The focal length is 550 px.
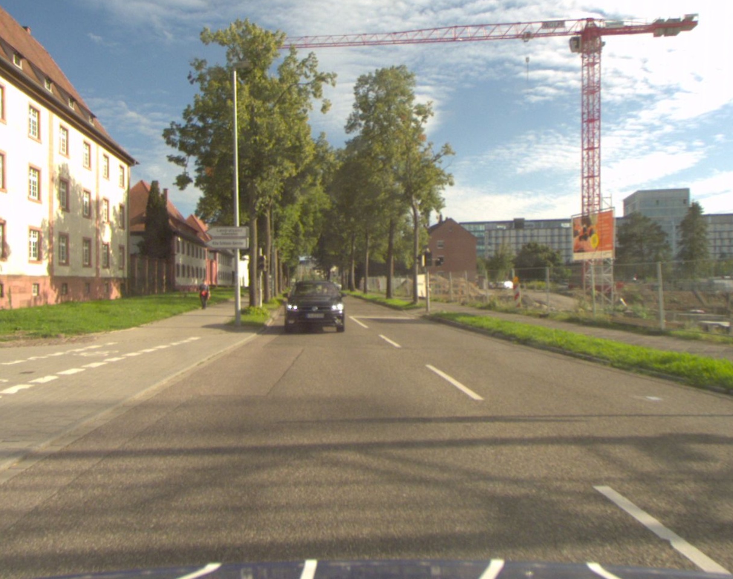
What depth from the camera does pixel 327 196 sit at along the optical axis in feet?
186

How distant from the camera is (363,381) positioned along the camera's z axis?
29.8ft

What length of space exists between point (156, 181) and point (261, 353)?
51.8 m

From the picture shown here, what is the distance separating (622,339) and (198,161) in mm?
17288

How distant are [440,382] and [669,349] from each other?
294 inches

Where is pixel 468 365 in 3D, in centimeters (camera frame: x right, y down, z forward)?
(192, 150, 1116)

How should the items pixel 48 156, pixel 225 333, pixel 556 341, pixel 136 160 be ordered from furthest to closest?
pixel 136 160 → pixel 48 156 → pixel 225 333 → pixel 556 341

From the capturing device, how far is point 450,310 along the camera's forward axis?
28707mm

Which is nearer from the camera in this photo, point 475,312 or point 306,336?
point 306,336

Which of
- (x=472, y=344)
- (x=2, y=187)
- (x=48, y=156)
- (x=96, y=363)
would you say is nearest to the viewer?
(x=96, y=363)

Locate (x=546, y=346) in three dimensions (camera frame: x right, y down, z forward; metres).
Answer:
(4.26, 1.39, 13.95)

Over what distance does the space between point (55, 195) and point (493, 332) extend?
85.6 ft

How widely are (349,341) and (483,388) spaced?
287 inches

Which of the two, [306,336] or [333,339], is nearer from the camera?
[333,339]

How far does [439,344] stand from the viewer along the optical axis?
15.2 meters

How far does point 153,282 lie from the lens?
52.7 m

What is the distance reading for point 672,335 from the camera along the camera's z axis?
1560 cm

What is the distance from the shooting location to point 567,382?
960 cm

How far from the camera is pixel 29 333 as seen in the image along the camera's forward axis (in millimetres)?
15198

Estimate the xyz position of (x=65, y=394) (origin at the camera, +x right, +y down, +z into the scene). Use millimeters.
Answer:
(-4302, 1488, 7407)

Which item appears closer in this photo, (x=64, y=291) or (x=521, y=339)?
(x=521, y=339)

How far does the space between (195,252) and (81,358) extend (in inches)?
2573

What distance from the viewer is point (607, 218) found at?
23.4 meters
